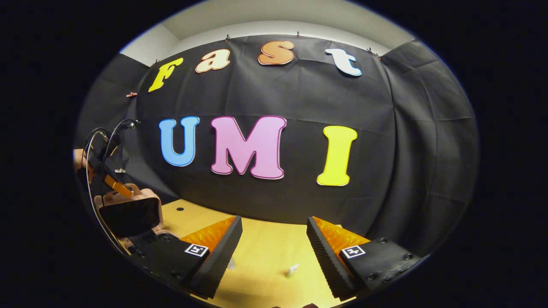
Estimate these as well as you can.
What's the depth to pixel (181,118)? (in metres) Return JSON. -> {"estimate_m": 0.602}
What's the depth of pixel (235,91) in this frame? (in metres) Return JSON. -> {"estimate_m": 0.560}
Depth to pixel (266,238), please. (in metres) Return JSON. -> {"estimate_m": 0.522}
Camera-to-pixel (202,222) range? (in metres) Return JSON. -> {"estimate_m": 0.575}
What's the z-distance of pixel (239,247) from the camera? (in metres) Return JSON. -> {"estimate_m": 0.442}
